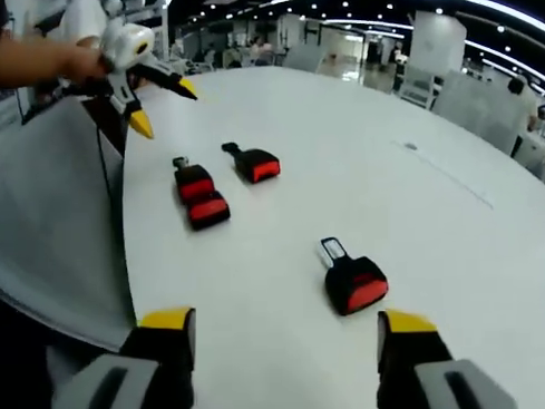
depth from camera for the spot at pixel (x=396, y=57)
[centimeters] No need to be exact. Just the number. 378
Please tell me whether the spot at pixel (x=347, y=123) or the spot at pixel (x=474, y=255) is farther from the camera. spot at pixel (x=347, y=123)
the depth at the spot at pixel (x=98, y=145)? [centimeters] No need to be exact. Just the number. 37
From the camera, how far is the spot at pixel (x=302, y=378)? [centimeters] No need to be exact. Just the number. 15
